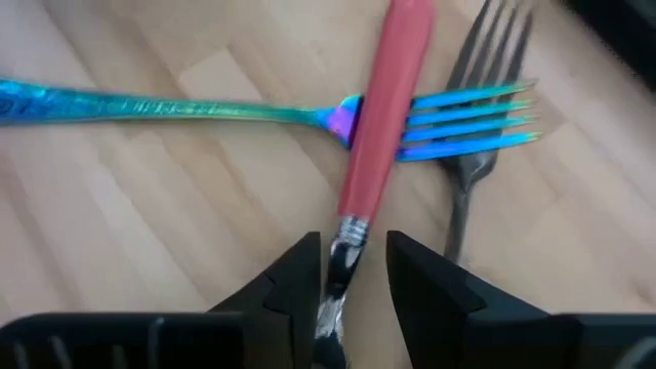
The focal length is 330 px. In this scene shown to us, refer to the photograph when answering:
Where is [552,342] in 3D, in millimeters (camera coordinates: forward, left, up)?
(39, -27, -19)

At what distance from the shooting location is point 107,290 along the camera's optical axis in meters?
0.106

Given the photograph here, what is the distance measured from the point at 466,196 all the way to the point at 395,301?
49 millimetres

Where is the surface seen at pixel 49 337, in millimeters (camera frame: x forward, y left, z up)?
(33, 28, -15)

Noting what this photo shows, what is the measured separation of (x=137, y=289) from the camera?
0.348ft

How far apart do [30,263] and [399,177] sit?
0.414ft

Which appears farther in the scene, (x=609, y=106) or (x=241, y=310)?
(x=609, y=106)

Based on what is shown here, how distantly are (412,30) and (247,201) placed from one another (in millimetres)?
86

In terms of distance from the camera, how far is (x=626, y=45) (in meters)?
0.134

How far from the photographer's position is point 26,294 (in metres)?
0.104

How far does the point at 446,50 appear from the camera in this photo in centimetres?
13.4

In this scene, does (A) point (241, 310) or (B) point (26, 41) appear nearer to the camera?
(A) point (241, 310)

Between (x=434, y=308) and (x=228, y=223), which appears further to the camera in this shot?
(x=228, y=223)

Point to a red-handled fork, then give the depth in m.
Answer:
[387, 122], 0.114 m

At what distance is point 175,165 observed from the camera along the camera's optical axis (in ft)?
0.381

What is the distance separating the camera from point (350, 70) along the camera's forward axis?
0.422 feet

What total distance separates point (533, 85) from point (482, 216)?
0.060 meters

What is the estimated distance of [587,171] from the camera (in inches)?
4.96
